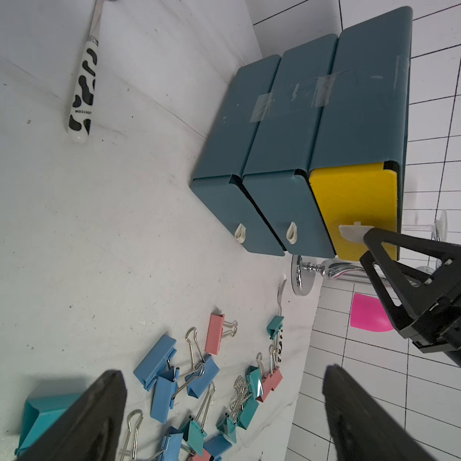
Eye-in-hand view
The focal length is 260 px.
To tow the blue clip located at column 154, row 365 farther from the cow-pattern handle, which way should the robot drag it, left or right? right
Is there more horizontal room between the cow-pattern handle and the right edge of the photo than between it and the left edge? yes
For a time-of-flight sensor at the lens, would the blue clip located at column 154, row 365 or the teal binder clip located at column 43, row 410 return its echo earlier? Answer the blue clip located at column 154, row 365 or the teal binder clip located at column 43, row 410. the teal binder clip
Sweeping across the image from its left edge, which of the blue clip located at column 154, row 365 or the teal binder clip located at column 43, row 410 would the gripper draw level with first? the teal binder clip
If the teal binder clip located at column 43, row 410 and the blue clip located at column 154, row 365 were lined up directly in front of the lens without changing how far each is from it, which would stay fully visible, the blue clip located at column 154, row 365 or the teal binder clip located at column 43, row 410? the teal binder clip
Would a line sliding down from the top of the photo reach the teal binder clip located at column 43, row 410 before the cow-pattern handle? no
